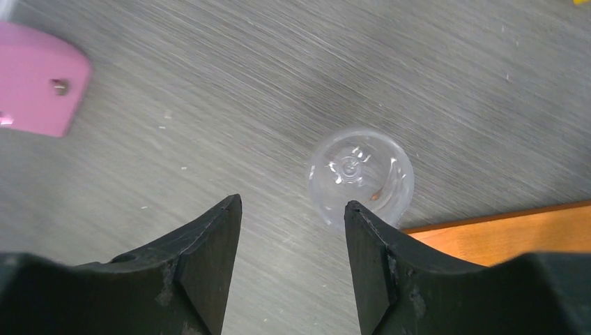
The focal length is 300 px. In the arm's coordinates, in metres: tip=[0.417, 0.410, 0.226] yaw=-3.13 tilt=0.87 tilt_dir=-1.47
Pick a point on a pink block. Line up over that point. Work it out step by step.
Pink block: at (42, 61)
Where the gripper would land: (314, 180)
Gap right in the image ~ -0.281 m
Gap up in the image ~ 0.127 m
Image right, in the arm's axes = (cos(yaw), sin(yaw)) = (cos(-3.13), sin(-3.13)) = (-1.000, -0.012)
Image up, in the arm's axes = (-sin(yaw), cos(yaw)) = (0.012, -1.000)
Move = gap right * image right + gap up * image up = -0.281 * (-1.000, -0.012) + 0.127 * (0.012, -1.000) = (0.283, -0.124) m
Goal = tip + move = (0.417, 0.410) + (0.283, -0.124) = (0.700, 0.286) m
Distance to move = sqrt(0.283**2 + (-0.124)**2) = 0.309 m
Lined up before the move (within 0.02 m)? 0.309 >= 0.02, so no
